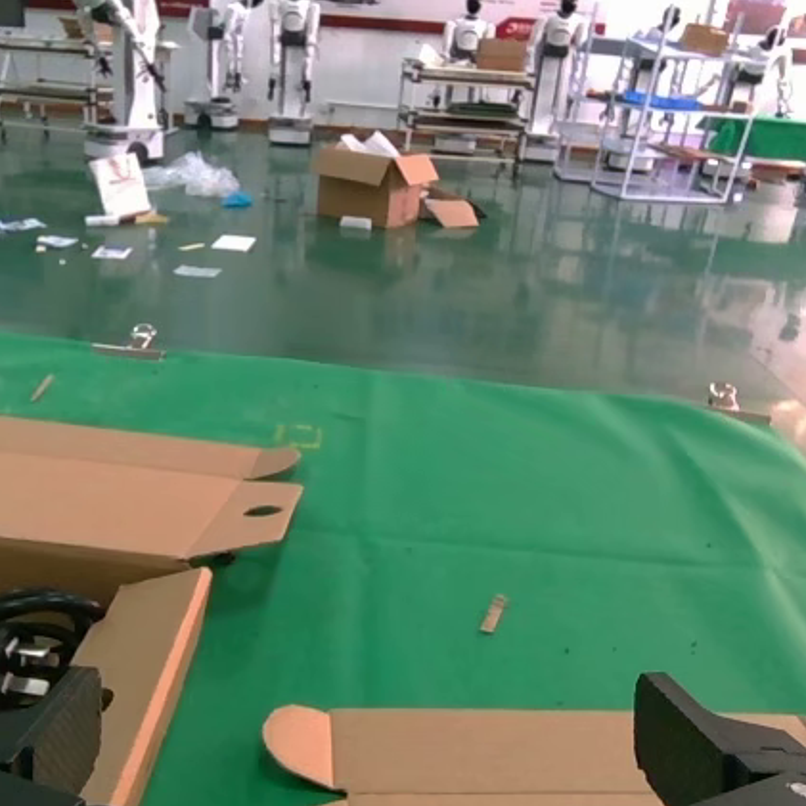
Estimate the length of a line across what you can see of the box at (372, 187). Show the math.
Real span ≈ 55.9 cm
Edges: (318, 182), (419, 193)
Span in the image = √((419 - 318)² + (193 - 182)²) = 102 px
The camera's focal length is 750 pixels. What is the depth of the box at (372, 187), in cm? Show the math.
Distance = focal length × real span / span in the image = 750 × 55.9 / 102 = 411.0 cm
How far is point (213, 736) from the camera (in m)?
0.358
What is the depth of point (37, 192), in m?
4.233
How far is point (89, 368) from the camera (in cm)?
72.5
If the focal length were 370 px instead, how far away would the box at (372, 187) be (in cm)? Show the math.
Distance = focal length × real span / span in the image = 370 × 55.9 / 102 = 202.8 cm
